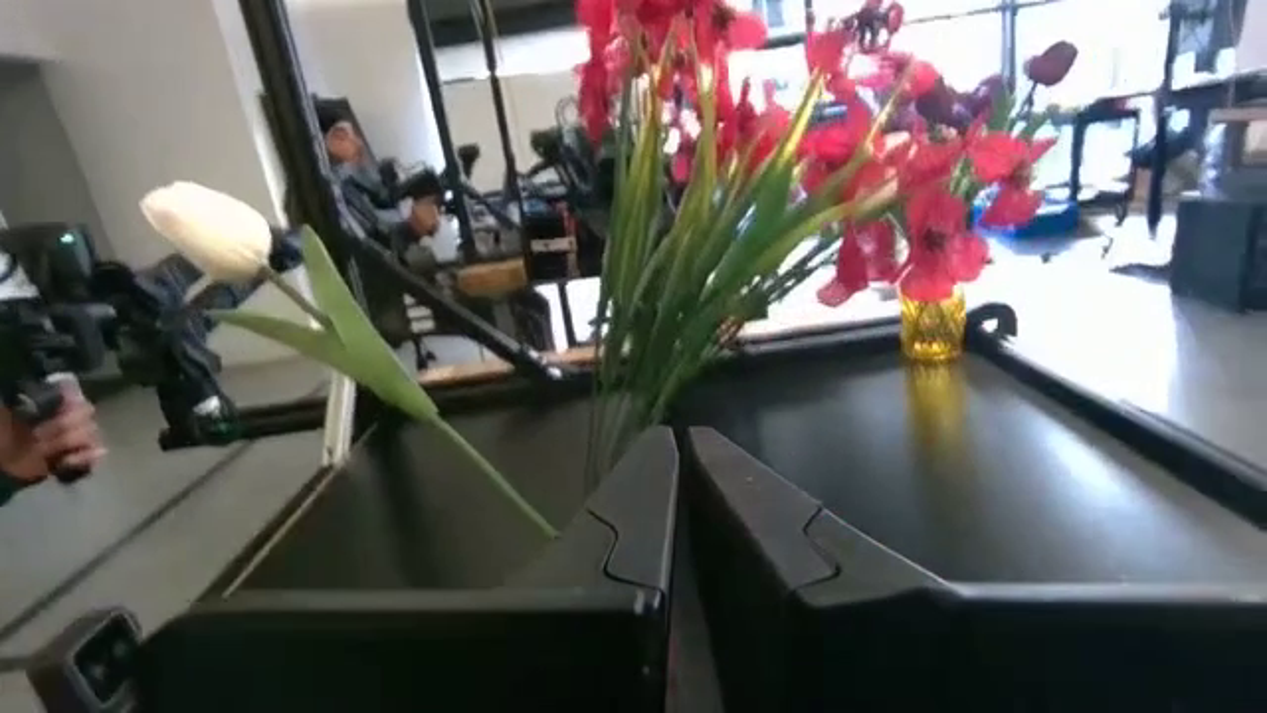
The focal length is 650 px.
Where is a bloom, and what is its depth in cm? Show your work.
Location: (212, 226)
Endpoints: (184, 255), (233, 198)
Apparent size = √((233 - 184)² + (255 - 198)²) = 75 px
True size ≈ 3.2 cm
Depth = focal length · true size / apparent size = 650 · 3.2 / 75 = 27.7 cm
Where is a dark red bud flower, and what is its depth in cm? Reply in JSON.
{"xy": [1050, 66], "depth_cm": 57.6}
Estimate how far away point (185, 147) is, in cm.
379.2
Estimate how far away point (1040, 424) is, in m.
0.550
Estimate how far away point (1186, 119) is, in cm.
335.4
